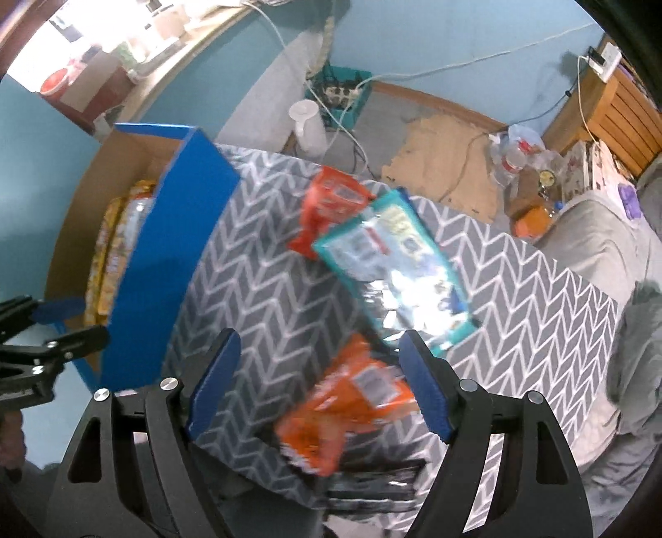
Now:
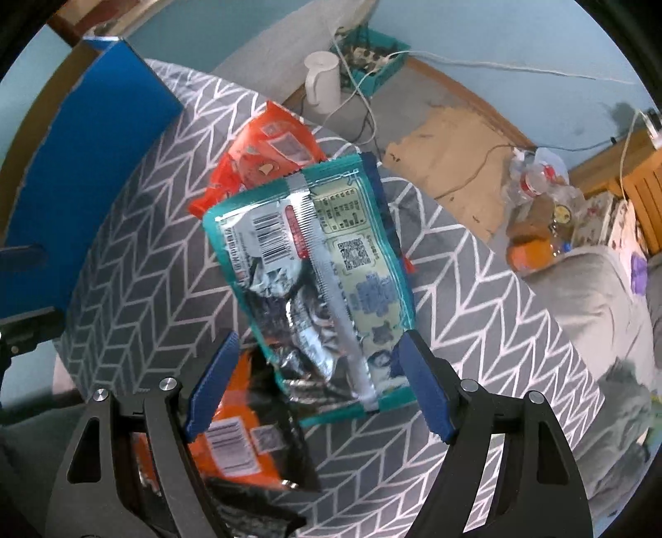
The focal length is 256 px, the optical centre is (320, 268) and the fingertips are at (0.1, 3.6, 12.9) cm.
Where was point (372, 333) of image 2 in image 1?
[434, 288]
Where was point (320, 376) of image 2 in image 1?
[410, 326]
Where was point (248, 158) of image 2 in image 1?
[328, 206]
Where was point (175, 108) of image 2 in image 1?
[236, 178]
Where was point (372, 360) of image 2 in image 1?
[438, 306]
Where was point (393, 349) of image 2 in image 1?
[448, 296]
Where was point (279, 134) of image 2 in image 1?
[334, 186]
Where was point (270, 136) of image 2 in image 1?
[330, 189]
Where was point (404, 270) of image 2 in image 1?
[440, 249]
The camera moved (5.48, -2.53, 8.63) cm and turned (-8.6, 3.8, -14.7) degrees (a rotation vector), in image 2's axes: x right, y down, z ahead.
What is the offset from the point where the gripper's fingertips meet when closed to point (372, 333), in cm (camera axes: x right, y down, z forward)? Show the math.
In image 1: (434, 288)
Lens distortion: small
Without the rotation = (434, 288) rotated by (8.6, -3.8, 14.7) degrees = (410, 275)
Parallax in y = 275 - 333 = -58 px
Pixels from centre = 275 - 268 = 7 px
Depth = (focal length · move down - pixels from centre · move ahead) / parallax = (256 · (-2.53) - 7 · 8.63) / (-58) = (-647.68 - 60.41) / (-58) = -708.09 / (-58) = 12.2 cm
Right of the camera ≈ 2.6 cm
Down from the camera ≈ 3.2 cm
From the fingertips = (right, down, depth) - fingertips = (2.6, 3.2, 12.2) - (0.1, 3.6, 12.9) = (2.5, -0.4, -0.7) cm
Between the fingers? maybe
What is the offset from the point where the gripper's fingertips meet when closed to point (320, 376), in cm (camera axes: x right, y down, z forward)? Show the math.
In image 1: (410, 326)
Lens distortion: small
Without the rotation = (410, 326) rotated by (8.6, -3.8, 14.7) degrees = (377, 304)
Parallax in y = 304 - 376 = -72 px
Pixels from centre = 304 - 268 = 36 px
Depth = (focal length · move down - pixels from centre · move ahead) / parallax = (256 · (-2.53) - 36 · 8.63) / (-72) = (-647.68 - 310.68) / (-72) = -958.36 / (-72) = 13.3 cm
Right of the camera ≈ 0.0 cm
Down from the camera ≈ 6.0 cm
From the fingertips = (right, down, depth) - fingertips = (0.0, 6.0, 13.3) - (0.1, 3.6, 12.9) = (-0.1, 2.4, 0.4) cm
Between the fingers? no
